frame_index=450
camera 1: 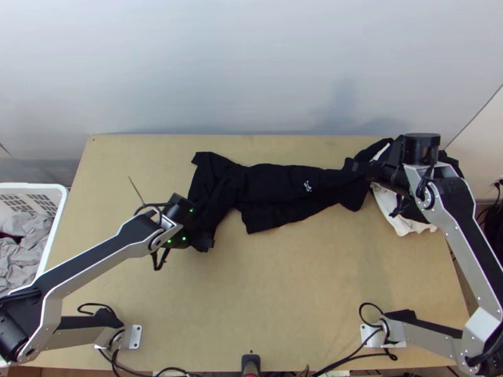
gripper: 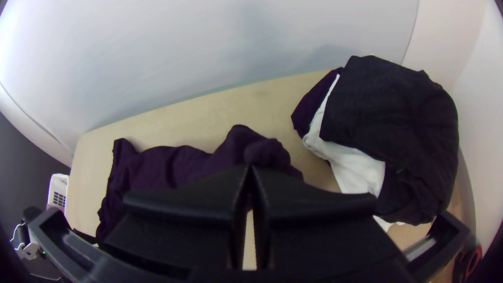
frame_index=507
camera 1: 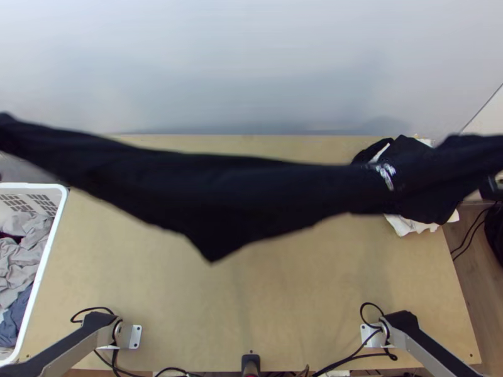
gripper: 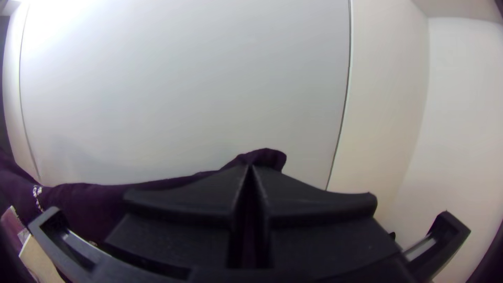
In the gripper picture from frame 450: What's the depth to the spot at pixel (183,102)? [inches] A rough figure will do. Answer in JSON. {"answer_in": 19}
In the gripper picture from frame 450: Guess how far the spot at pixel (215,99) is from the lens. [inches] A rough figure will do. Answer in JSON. {"answer_in": 18}
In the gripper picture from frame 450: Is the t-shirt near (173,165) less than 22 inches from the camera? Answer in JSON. {"answer": true}
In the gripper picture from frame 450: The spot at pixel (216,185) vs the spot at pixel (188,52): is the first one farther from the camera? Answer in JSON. {"answer": false}
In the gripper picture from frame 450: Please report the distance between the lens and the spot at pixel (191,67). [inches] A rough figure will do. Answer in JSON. {"answer_in": 18}
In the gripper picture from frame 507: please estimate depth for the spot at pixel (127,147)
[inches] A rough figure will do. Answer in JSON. {"answer_in": 23}
